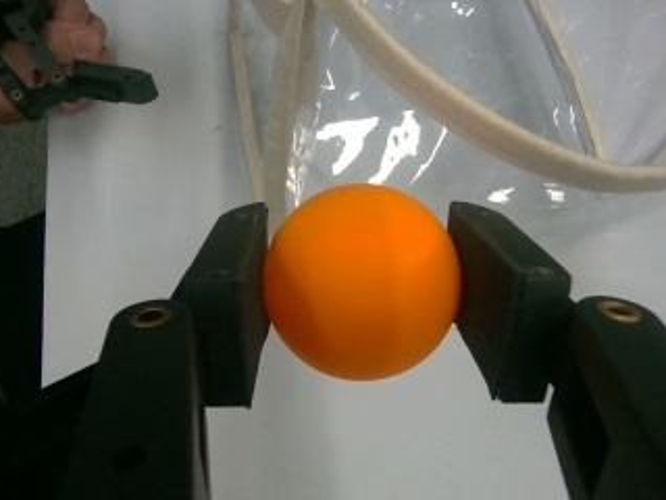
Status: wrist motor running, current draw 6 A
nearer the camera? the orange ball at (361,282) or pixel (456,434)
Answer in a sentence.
The orange ball at (361,282) is closest.
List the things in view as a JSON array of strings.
["orange ball", "black gripper jaws", "clear plastic item with beige trim", "white surface", "hand", "dark mechanical part near the hand"]
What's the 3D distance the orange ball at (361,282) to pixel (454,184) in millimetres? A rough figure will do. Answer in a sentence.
That's roughly 249 millimeters.
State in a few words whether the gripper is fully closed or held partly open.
Partly open, gripping something
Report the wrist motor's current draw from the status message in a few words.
6 A
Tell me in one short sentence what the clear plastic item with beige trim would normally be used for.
It looks like a clear bag, which is normally used for carrying or storing things.
